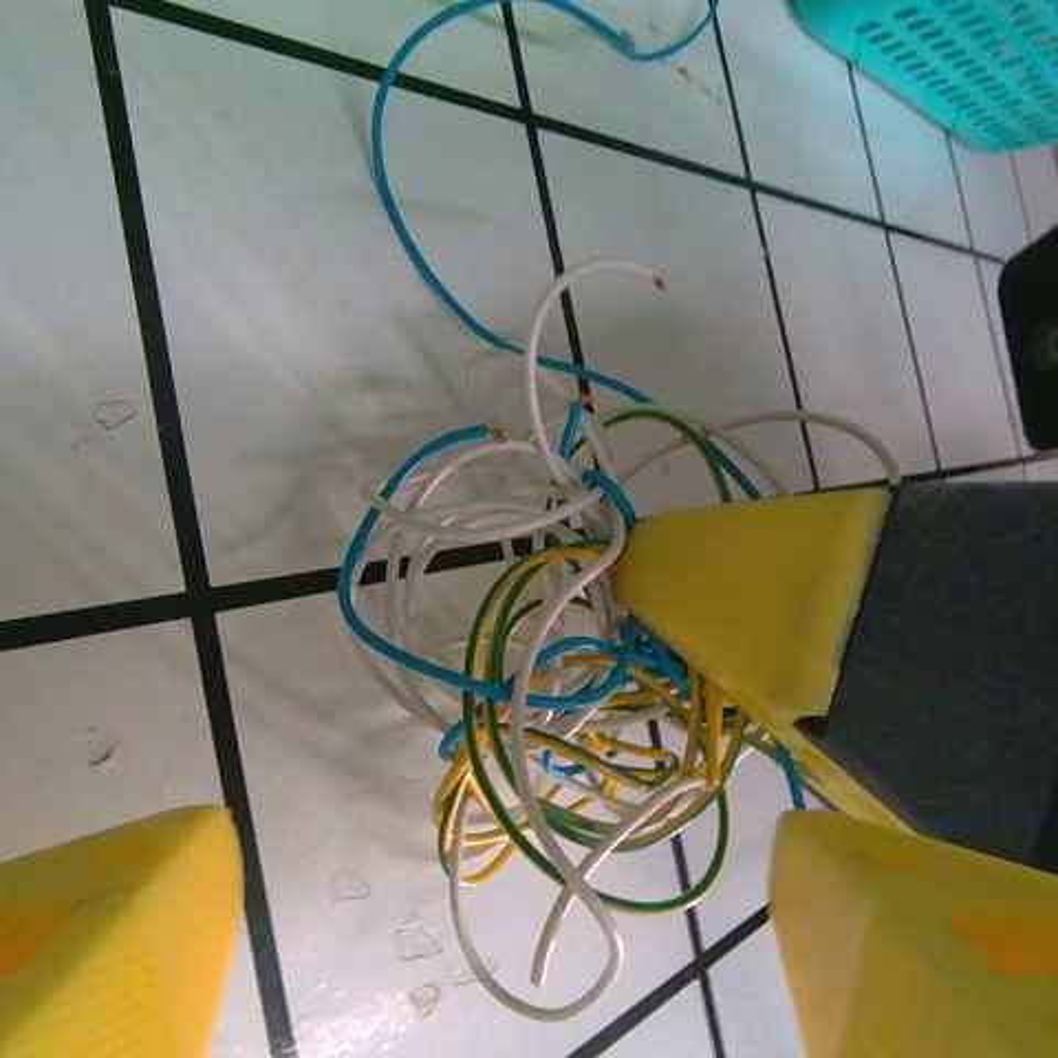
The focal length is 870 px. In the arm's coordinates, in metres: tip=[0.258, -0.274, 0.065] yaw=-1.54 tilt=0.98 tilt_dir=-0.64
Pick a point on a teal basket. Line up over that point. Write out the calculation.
Teal basket: pixel (1010, 76)
Going straight down, the gripper lands at: (253, 823)
Gap right in the picture ~ 0.274 m
Gap up in the picture ~ 0.268 m
Picture right, in the arm's axes = (cos(yaw), sin(yaw)) = (cos(-1.54), sin(-1.54)) = (0.031, -1.000)
Picture up, in the arm's axes = (-sin(yaw), cos(yaw)) = (1.000, 0.031)
Move = gap right * picture right + gap up * picture up = 0.274 * (0.031, -1.000) + 0.268 * (1.000, 0.031) = (0.276, -0.266) m
Goal = tip + move = (0.258, -0.274) + (0.276, -0.266) = (0.534, -0.540) m
Length of the move = sqrt(0.276**2 + (-0.266)**2) = 0.383 m
Lined up to begin with (within 0.02 m)? 0.383 >= 0.02, so no
